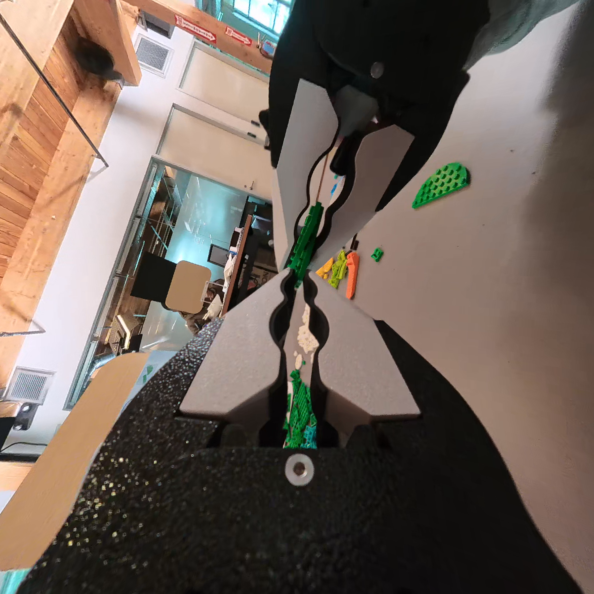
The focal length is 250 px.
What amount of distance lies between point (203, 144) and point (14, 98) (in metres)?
2.192

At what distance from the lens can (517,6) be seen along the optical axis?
0.143 m

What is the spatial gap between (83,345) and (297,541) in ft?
14.455

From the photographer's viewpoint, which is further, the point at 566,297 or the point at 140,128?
the point at 140,128

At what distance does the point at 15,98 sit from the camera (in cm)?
225.3

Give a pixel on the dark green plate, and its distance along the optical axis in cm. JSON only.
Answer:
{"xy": [305, 241], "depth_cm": 14.9}

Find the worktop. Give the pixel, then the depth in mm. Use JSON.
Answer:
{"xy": [482, 289], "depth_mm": 178}

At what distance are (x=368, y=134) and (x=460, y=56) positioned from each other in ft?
0.158

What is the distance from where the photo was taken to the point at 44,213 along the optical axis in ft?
10.618

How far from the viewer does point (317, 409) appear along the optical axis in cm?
7.6

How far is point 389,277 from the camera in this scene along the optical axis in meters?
0.285

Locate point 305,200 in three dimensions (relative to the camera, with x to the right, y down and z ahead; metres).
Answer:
(0.005, -0.055, 0.142)

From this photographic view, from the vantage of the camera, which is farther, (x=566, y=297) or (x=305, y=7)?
(x=566, y=297)

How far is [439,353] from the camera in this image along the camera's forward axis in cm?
19.8

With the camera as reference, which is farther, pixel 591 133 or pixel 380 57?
pixel 591 133

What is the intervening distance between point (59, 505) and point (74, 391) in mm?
4086

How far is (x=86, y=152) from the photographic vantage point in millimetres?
3438

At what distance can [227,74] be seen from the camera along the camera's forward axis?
4281mm

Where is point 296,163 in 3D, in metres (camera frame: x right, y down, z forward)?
(0.000, -0.072, 0.134)
